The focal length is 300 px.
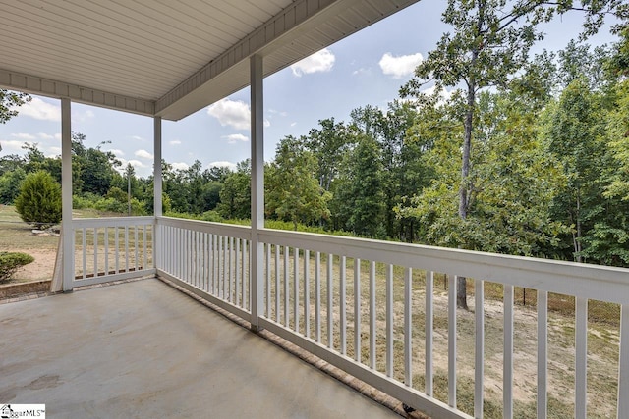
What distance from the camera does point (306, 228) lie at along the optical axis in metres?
2.77

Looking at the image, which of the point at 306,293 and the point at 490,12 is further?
the point at 306,293

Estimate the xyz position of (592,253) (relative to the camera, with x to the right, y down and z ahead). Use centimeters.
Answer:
(114, 18, 123)

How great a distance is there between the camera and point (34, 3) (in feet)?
7.13

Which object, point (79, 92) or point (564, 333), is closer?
point (564, 333)

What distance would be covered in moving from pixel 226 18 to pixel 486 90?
198 cm

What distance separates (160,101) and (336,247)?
3635 millimetres

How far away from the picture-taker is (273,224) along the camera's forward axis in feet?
9.61

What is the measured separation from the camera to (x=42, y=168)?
13.3 ft

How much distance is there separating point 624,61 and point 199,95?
12.1 ft

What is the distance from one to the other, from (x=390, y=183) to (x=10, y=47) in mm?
3708

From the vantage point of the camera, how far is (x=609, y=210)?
3.85ft

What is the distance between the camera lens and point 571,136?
127cm

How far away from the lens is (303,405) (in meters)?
1.73

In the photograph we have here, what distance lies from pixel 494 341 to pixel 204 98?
3889 mm

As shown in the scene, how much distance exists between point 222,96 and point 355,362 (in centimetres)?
330

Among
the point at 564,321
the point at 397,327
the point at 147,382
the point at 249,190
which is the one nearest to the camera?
the point at 564,321

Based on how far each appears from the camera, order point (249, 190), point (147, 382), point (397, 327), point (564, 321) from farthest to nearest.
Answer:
point (249, 190), point (397, 327), point (147, 382), point (564, 321)

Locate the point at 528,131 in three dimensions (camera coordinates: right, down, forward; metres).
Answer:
(1.10, -0.40, 1.54)

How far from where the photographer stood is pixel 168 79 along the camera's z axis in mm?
3602

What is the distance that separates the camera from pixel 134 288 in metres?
3.96

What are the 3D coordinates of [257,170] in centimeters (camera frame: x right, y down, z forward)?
(-52, -35, 270)

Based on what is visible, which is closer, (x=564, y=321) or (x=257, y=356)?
(x=564, y=321)
